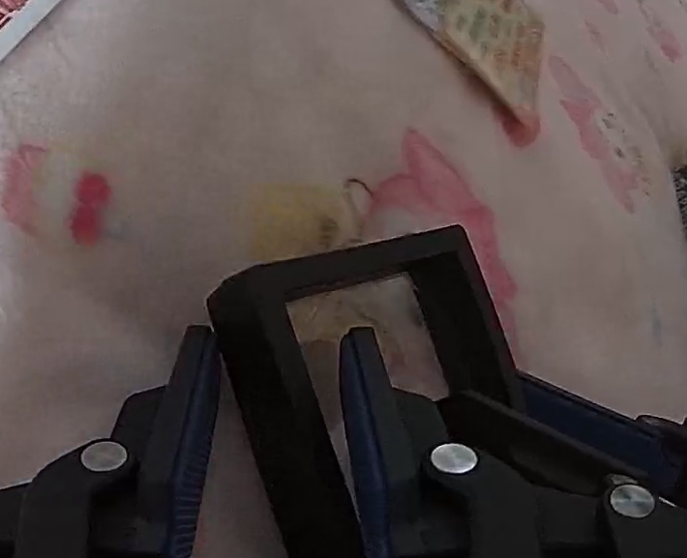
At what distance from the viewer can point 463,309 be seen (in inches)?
5.95

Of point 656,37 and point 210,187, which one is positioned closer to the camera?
point 210,187

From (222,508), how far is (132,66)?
3.87 inches

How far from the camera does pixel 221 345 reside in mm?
117

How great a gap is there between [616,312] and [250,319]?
167mm

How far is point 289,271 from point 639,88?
1.111 feet

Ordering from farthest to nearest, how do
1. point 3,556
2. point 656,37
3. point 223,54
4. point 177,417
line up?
point 656,37 → point 223,54 → point 177,417 → point 3,556

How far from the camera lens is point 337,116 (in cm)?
16.2

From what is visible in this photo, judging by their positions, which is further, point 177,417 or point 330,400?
point 330,400

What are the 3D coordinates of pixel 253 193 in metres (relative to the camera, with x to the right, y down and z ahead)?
(-0.021, -0.020, 0.137)

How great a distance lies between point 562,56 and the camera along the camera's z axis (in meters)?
0.282

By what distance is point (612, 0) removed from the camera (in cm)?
39.1

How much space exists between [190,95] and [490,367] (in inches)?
3.94

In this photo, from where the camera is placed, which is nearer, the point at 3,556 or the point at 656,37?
the point at 3,556

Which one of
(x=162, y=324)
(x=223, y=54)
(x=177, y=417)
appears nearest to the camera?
(x=177, y=417)

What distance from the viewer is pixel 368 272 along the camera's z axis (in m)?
0.133

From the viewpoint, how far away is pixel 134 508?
0.249 feet

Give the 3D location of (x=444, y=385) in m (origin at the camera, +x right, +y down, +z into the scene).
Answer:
(0.027, 0.028, 0.154)

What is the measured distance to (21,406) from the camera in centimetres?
9.3

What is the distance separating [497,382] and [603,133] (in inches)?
7.25

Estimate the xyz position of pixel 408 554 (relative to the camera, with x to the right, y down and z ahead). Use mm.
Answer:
(9, 37, 72)

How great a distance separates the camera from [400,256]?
5.50 inches

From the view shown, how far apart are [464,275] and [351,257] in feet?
0.117
